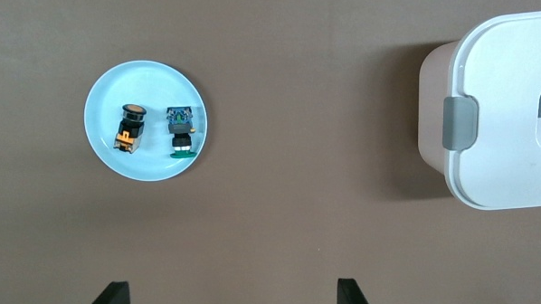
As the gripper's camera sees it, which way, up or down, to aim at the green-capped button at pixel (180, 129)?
For the fingers to point right at the green-capped button at pixel (180, 129), the wrist-cam view says move up.
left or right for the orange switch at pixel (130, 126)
Compared with the jaws, the orange switch at pixel (130, 126) is off to the left.
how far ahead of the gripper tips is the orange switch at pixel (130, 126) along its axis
Counting only the direction the gripper points, the orange switch at pixel (130, 126) is ahead of the jaw tips by 357 millimeters.
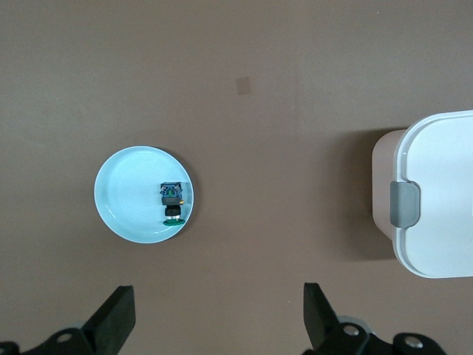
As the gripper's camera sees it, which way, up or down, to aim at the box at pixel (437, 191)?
For the fingers to point right at the box at pixel (437, 191), the wrist-cam view says move up.
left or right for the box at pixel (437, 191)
Compared with the jaws, the box at pixel (437, 191) is off to the right.
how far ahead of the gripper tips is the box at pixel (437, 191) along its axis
Counting only the direction the gripper points, the box at pixel (437, 191) is ahead of the jaw tips by 224 millimeters.
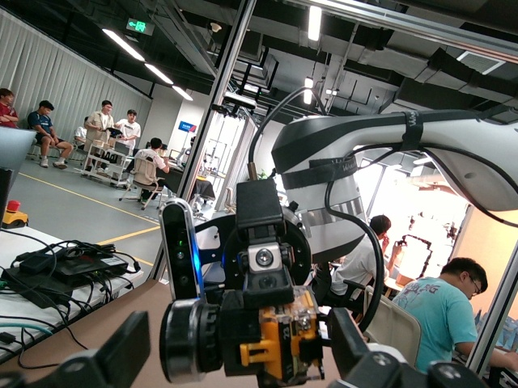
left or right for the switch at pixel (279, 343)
Compared with the jaws, the switch at pixel (279, 343) is off to the right.
